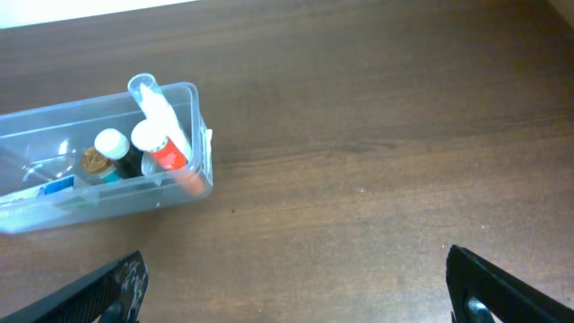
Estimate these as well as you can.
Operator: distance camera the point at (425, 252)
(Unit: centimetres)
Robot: Approximately 35.1cm.
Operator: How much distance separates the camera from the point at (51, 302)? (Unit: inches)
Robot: Approximately 2.4in.
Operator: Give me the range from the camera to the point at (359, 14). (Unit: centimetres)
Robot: Approximately 56.7cm.
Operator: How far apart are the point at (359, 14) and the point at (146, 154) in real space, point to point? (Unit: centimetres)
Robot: Approximately 47.1cm.
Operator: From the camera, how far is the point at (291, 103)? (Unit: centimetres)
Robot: Approximately 47.2cm.
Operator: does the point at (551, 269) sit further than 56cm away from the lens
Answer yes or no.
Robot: No.
